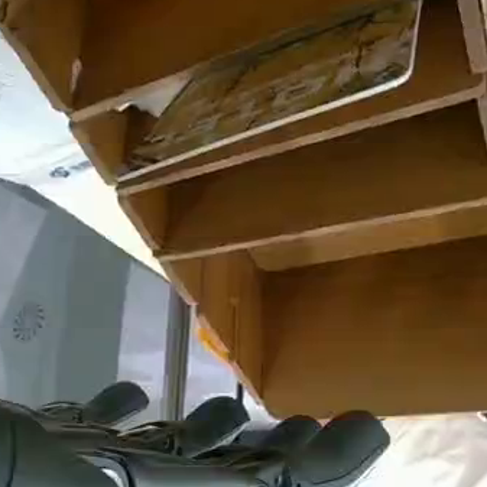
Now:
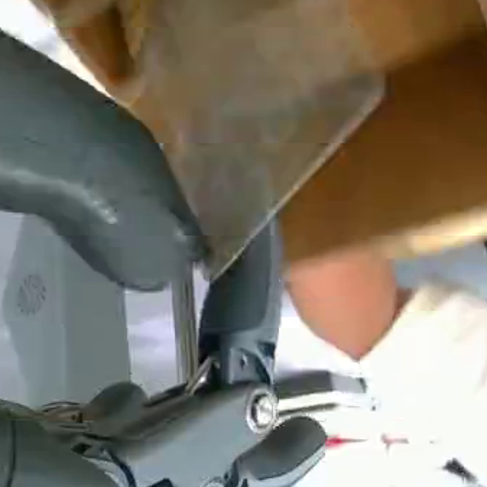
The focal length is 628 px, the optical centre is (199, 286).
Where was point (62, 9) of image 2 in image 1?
[124, 179]
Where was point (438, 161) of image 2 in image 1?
[449, 347]
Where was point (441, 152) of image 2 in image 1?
[452, 339]
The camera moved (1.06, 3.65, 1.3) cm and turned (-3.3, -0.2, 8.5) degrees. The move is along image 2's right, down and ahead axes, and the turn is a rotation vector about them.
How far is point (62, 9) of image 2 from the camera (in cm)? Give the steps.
Match in image 1: (124, 179)
Lens distortion: small
Without the rotation = (124, 179) rotated by (3.3, 0.2, -8.5) degrees = (108, 154)
Shift in y = 154 - 9 = 145 px
Pixels from centre = 154 - 286 = -132 px
Depth = (focal length * move down - pixels from centre * move ahead) / shift = (628 * 3.65 - (-132) * 1.3) / 145 = (2292.2 - (-171.6)) / 145 = 2463.8 / 145 = 17.0 cm
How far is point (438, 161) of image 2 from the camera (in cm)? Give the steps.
Match in image 1: (449, 347)
Lens distortion: small
Without the rotation = (449, 347) rotated by (3.3, 0.2, -8.5) degrees = (455, 273)
Shift in y = 273 - 161 = 112 px
Pixels from centre = 273 - 286 = -13 px
Depth = (focal length * move down - pixels from centre * move ahead) / shift = (628 * 3.65 - (-13) * 1.3) / 112 = (2292.2 - (-16.9)) / 112 = 2309.1 / 112 = 20.6 cm
